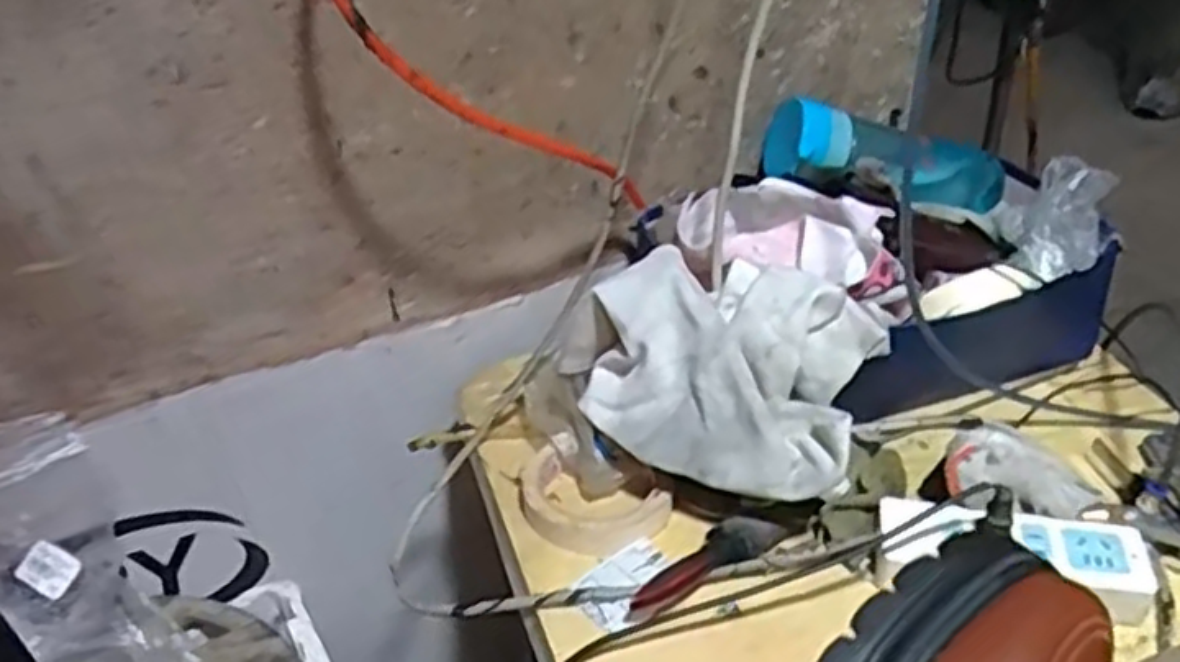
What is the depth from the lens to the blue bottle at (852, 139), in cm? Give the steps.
Edge pixels: (765, 132), (1005, 176)
Physical span parallel to the image plane ≈ 20.4 cm
Span in the image = √((1005 - 765)² + (176 - 132)²) = 244 px
Focal length ≈ 980 px
Depth = focal length × physical span / span in the image = 980 × 20.4 / 244 = 81.9 cm
